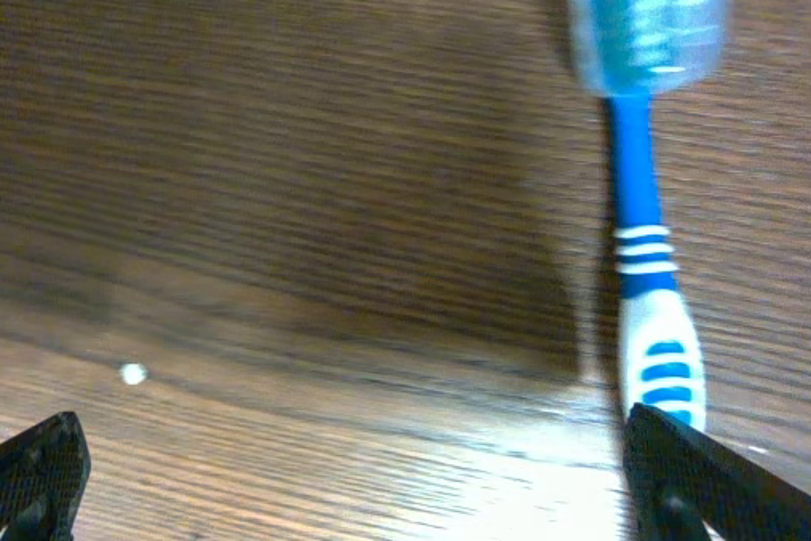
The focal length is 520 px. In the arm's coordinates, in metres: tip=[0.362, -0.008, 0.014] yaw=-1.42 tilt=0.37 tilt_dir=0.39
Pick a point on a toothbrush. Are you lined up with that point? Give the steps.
Toothbrush: at (648, 8)
Going straight down, the gripper lands at: (346, 396)
Gap right in the image ≈ 0.050 m
Gap up in the image ≈ 0.075 m
Image right, in the arm's axes = (cos(yaw), sin(yaw)) = (cos(-1.42), sin(-1.42)) = (0.150, -0.989)
Image up, in the arm's axes = (-sin(yaw), cos(yaw)) = (0.989, 0.150)
Move = gap right × image right + gap up × image up = 0.050 × (0.150, -0.989) + 0.075 × (0.989, 0.150) = (0.082, -0.038) m
Target = tip + move = (0.362, -0.008) + (0.082, -0.038) = (0.444, -0.046) m
Length of the move = √(0.082² + (-0.038)²) = 0.090 m
Lined up (within 0.02 m)? 0.090 ≥ 0.02, so no
